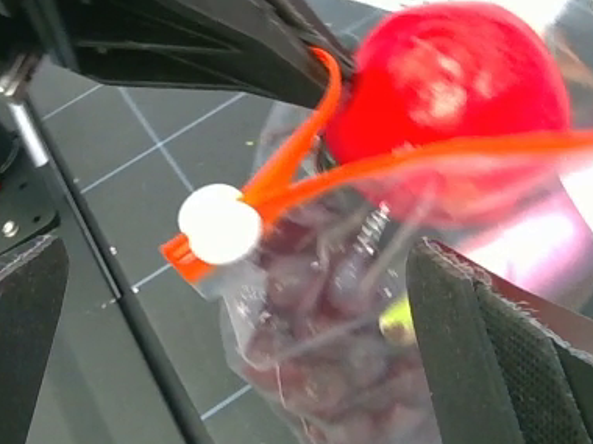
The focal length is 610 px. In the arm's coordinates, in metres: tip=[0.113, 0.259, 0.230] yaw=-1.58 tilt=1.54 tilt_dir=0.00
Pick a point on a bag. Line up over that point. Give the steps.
Bag: pixel (520, 122)
Going straight down, the gripper lands at: (232, 258)
Gap right in the image: about 0.080 m
Gap up in the image: about 0.044 m
Image right, in the arm's axes = (cos(yaw), sin(yaw)) = (cos(-1.58), sin(-1.58)) = (-0.009, -1.000)
Image up, in the arm's axes = (-sin(yaw), cos(yaw)) = (1.000, -0.009)
Move = gap right * image right + gap up * image up = 0.080 * (-0.009, -1.000) + 0.044 * (1.000, -0.009) = (0.043, -0.080) m
Goal = tip + move = (0.113, 0.259) + (0.043, -0.080) = (0.156, 0.179) m
Distance to move = sqrt(0.043^2 + (-0.080)^2) = 0.091 m
Lined up before the move (within 0.02 m)? 0.091 >= 0.02, so no
